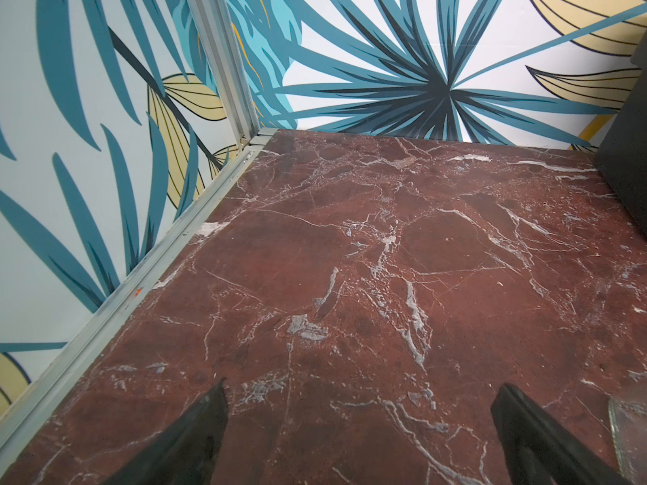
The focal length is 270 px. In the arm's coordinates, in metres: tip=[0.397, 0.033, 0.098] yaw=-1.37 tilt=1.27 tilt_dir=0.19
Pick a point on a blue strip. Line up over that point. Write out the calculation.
Blue strip: at (45, 346)
Where the gripper would land: (358, 451)
Offset right in the image ≈ -0.271 m
Offset up in the image ≈ 0.077 m
Image right, in the arm's axes = (cos(yaw), sin(yaw)) = (cos(-1.37), sin(-1.37)) = (0.199, -0.980)
Image up, in the arm's axes = (-sin(yaw), cos(yaw)) = (0.980, 0.199)
Move = offset right × image right + offset up × image up = -0.271 × (0.199, -0.980) + 0.077 × (0.980, 0.199) = (0.022, 0.281) m
Target = tip + move = (0.397, 0.033) + (0.022, 0.281) = (0.419, 0.314) m
Length of the move = √(0.022² + 0.281²) = 0.282 m
Lined up before the move (within 0.02 m)? 0.282 ≥ 0.02, so no
